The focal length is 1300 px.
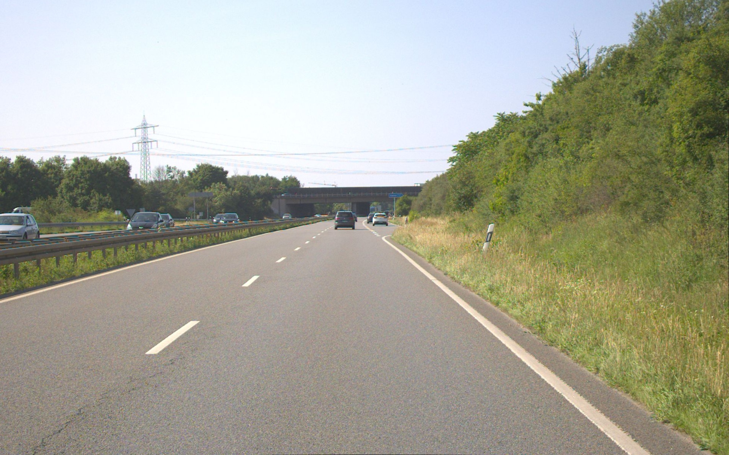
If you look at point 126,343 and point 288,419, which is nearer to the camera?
point 288,419

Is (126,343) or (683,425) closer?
(683,425)

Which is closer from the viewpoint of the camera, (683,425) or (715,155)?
(683,425)

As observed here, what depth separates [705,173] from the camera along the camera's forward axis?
25.3 m

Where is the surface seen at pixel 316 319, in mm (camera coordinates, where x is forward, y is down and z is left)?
(17727, 1313, 621)

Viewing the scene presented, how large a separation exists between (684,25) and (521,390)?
96.2 feet

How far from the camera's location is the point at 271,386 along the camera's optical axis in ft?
36.1

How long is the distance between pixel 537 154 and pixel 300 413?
42.0 meters

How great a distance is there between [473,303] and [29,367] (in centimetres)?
956

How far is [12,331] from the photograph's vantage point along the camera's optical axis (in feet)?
51.7

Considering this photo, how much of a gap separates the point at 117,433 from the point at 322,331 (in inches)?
285

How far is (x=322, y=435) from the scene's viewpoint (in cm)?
861

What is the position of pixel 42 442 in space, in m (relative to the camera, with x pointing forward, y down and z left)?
(8.33, 1.40, 2.05)

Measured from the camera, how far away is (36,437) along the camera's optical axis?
8.52m

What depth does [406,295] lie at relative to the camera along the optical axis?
2239cm

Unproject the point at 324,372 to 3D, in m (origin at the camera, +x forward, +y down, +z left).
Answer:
(12.00, 1.37, 0.34)

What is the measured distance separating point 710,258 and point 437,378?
11.9m

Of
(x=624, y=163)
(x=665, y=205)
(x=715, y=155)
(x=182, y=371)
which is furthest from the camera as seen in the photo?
(x=624, y=163)

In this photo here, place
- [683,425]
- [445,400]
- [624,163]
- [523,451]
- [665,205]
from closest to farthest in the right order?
1. [523,451]
2. [683,425]
3. [445,400]
4. [665,205]
5. [624,163]

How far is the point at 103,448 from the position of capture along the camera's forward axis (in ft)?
26.6

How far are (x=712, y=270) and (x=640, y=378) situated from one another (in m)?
10.6

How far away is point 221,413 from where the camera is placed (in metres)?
9.50

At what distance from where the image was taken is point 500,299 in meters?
20.9
